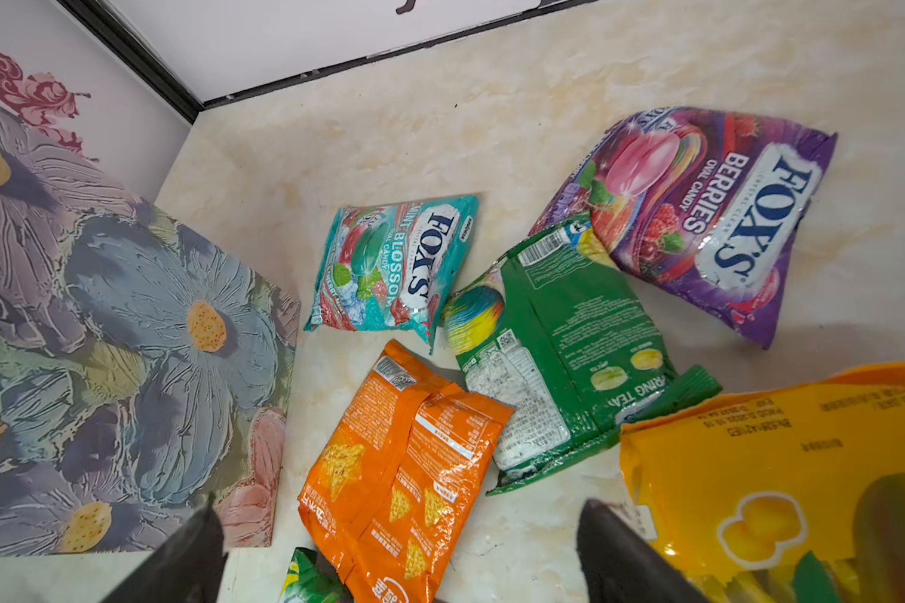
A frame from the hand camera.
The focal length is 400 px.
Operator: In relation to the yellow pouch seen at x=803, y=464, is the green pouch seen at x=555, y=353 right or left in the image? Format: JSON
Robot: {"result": "left"}
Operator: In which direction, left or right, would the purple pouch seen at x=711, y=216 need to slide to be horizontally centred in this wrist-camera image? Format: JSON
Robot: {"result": "left"}
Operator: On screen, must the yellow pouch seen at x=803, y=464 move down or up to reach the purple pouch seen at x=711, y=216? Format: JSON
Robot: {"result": "up"}
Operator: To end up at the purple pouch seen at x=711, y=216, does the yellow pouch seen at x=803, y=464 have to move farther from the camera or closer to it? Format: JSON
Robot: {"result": "farther"}
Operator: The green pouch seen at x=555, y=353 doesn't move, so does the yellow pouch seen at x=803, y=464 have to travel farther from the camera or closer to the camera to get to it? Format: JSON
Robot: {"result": "farther"}
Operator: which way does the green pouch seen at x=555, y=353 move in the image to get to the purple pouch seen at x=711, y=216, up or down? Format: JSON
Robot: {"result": "up"}
